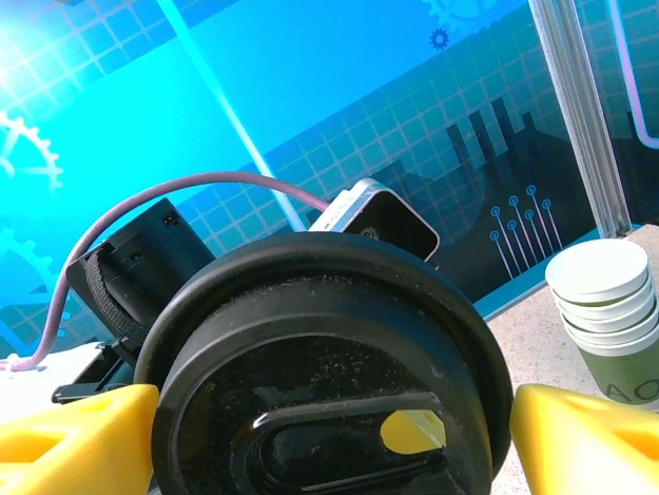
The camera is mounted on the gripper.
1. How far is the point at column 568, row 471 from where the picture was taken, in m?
around 0.072m
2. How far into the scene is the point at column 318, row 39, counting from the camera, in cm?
around 59.0cm
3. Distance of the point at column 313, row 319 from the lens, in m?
around 0.075m
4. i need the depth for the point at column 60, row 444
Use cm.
around 6.5cm
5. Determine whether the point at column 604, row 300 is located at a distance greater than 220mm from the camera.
yes
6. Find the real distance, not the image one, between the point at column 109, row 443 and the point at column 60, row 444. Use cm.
around 0.9cm
